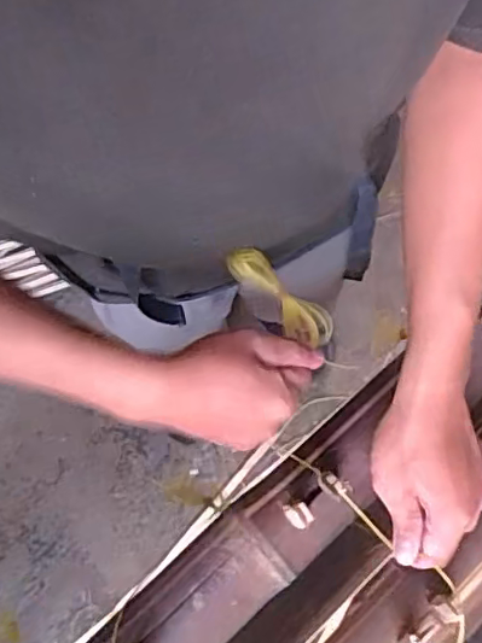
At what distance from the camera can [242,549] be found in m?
0.511

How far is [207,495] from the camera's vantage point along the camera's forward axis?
144.5 centimetres

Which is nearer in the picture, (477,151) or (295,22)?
(295,22)

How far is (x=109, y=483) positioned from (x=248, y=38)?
129.4 centimetres

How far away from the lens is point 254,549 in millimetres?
511

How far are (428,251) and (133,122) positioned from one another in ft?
0.749

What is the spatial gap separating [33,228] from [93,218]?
37 millimetres

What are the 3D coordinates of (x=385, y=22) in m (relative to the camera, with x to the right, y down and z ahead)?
(0.067, -0.138, 0.303)

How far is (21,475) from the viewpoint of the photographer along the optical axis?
1.456 metres

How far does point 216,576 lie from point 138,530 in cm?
96.7

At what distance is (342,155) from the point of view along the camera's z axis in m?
0.441

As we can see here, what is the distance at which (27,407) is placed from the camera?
149.8 centimetres

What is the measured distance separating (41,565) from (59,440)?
24.6cm

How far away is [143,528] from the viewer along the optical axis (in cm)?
142.5

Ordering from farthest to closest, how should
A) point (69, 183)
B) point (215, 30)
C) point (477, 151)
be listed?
point (477, 151)
point (69, 183)
point (215, 30)

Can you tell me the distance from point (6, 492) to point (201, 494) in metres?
0.404

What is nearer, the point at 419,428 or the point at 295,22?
the point at 295,22

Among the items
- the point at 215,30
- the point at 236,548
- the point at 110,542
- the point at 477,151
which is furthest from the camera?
the point at 110,542

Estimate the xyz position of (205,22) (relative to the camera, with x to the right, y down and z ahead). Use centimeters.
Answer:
(-1.4, -11.6, 25.5)

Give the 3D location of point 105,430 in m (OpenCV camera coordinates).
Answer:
(-0.291, 0.233, 1.482)

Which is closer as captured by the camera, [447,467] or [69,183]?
[69,183]

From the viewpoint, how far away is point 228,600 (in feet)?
1.667

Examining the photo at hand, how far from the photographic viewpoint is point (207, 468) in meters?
1.458
